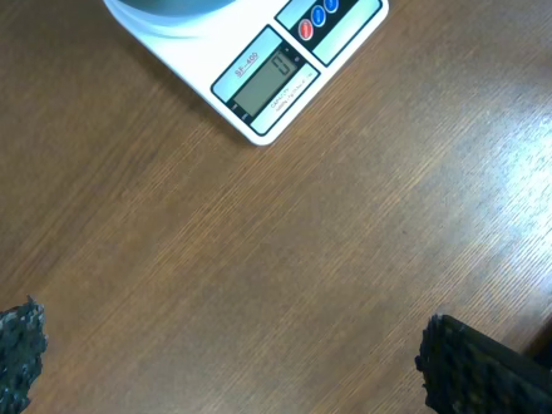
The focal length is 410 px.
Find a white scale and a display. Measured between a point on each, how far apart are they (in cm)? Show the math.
White scale: pixel (256, 52), depth ≈ 30.9 cm
Display: pixel (279, 68), depth ≈ 31.0 cm
Gap across the image ≈ 2.1 cm
Depth gap = 31.0 − 30.9 = 0.1 cm
Straight-line distance = √(gap across the image² + depth gap²) = √(2.1² + 0.1²) = 2.1 cm
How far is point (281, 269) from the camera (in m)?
0.319
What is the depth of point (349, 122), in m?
0.324
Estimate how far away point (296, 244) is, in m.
0.320
